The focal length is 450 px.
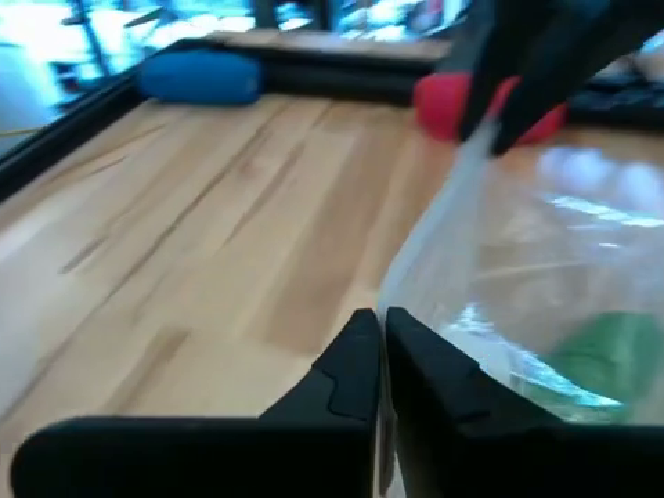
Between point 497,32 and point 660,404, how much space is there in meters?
0.174

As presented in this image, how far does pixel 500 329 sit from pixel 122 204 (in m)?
0.268

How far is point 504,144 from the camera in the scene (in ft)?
0.518

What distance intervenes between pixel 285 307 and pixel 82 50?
3.414m

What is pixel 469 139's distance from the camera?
0.161 metres

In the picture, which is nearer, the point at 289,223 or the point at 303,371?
the point at 303,371

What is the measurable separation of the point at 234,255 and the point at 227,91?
0.219 metres

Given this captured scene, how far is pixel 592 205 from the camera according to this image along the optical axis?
30.6 cm

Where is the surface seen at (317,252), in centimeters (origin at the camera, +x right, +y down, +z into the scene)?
(-0.9, 0.2, 28.0)

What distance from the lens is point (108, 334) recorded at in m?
0.237

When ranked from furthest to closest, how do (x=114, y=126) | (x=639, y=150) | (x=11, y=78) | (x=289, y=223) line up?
1. (x=11, y=78)
2. (x=114, y=126)
3. (x=639, y=150)
4. (x=289, y=223)

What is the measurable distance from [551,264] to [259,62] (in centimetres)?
35.3

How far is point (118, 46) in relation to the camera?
296.1 centimetres

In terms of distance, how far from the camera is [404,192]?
0.324 meters

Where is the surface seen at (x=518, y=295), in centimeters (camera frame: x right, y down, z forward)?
(9.9, 2.5, 24.0)

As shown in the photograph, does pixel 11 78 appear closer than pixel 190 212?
No

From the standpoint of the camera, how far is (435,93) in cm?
36.0

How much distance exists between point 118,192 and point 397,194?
0.209 meters

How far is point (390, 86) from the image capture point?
42.1cm

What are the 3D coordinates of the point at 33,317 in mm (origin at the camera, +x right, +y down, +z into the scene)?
(-167, 38, 246)

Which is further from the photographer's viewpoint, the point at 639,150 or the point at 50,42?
the point at 50,42

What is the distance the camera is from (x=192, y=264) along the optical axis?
0.274 m

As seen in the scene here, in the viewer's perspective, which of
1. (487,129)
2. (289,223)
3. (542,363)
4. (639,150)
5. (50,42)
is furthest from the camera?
(50,42)
